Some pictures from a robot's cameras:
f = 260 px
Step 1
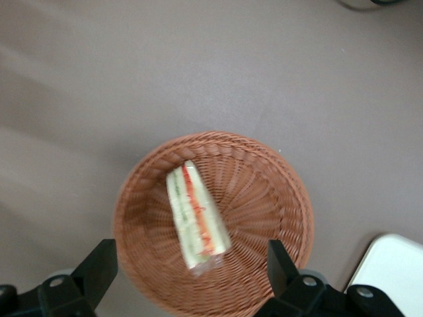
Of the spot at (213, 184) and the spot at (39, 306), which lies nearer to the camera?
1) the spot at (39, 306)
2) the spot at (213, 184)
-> 1)
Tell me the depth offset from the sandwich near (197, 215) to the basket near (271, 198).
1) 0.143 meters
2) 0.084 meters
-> 2)
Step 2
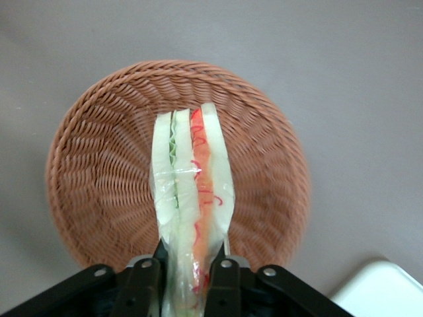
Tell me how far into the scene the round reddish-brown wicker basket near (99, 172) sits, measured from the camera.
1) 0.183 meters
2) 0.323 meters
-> 2)
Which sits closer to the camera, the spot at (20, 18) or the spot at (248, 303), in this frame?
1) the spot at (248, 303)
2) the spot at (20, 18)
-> 1)
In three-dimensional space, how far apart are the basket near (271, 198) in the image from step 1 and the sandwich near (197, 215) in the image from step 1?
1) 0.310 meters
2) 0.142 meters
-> 2)
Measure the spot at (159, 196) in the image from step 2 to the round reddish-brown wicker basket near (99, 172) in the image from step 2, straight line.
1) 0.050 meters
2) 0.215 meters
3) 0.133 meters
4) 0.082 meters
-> 2)
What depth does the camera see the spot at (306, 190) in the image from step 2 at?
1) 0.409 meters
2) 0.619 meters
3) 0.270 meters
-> 3)
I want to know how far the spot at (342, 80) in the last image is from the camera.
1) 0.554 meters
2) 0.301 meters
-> 2)
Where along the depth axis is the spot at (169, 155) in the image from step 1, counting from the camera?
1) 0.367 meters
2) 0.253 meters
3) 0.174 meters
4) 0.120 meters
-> 1)
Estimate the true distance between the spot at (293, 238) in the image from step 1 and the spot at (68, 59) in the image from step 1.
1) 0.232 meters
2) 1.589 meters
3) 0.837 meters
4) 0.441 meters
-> 4)
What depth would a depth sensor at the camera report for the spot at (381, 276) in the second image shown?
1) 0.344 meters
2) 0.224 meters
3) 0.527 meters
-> 1)
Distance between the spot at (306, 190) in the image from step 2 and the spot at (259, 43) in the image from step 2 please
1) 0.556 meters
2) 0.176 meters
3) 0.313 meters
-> 2)
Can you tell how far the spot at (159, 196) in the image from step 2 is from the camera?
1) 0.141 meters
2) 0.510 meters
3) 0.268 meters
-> 1)
